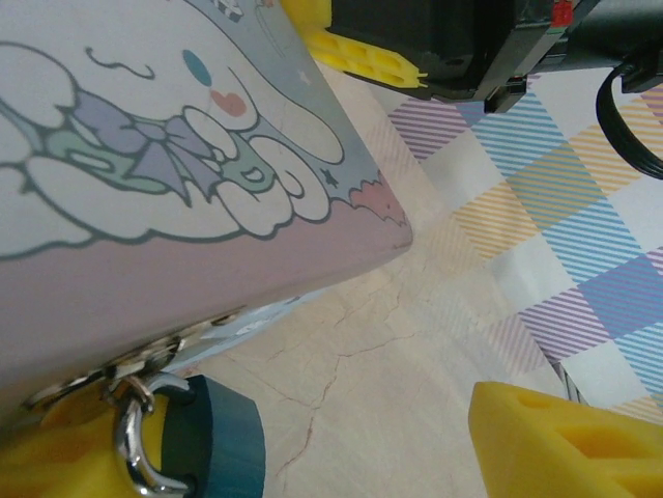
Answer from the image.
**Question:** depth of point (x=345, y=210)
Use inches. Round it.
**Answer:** 4in

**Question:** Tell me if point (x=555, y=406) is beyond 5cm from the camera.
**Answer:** yes

